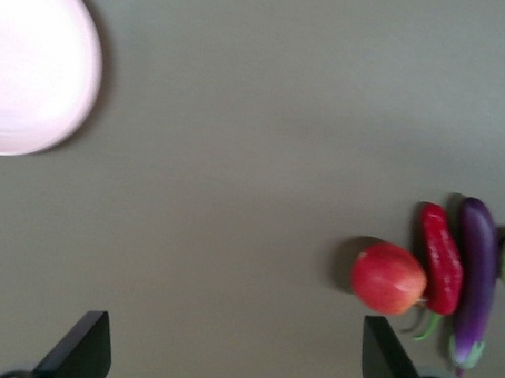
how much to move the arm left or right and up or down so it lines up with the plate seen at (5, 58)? Left by 24.6 centimetres; up by 15.7 centimetres.
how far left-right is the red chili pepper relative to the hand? Right by 20.9 centimetres.
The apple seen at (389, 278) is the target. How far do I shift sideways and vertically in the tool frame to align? Right by 14.3 centimetres; down by 7.0 centimetres.
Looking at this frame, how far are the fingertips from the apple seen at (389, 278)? About 32.7 centimetres.
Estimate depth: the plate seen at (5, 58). About 42.3 centimetres.
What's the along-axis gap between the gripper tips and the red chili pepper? About 31.2 centimetres.
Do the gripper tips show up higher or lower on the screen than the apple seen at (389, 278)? Lower.
